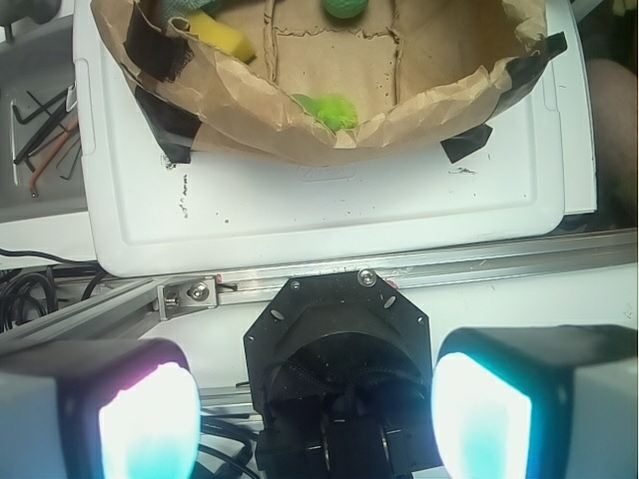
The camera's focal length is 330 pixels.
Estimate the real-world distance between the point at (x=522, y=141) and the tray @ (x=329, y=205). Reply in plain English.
In the real scene, the point at (x=522, y=141) and the tray @ (x=329, y=205) are separated by 17.9 cm, point to point.
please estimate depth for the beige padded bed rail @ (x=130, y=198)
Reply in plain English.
This photo doesn't show any beige padded bed rail.
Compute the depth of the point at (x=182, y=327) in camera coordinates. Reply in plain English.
The point at (x=182, y=327) has a depth from the camera of 27.4 cm.
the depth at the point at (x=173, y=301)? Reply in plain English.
Looking through the camera, the point at (x=173, y=301) is about 26.4 cm away.
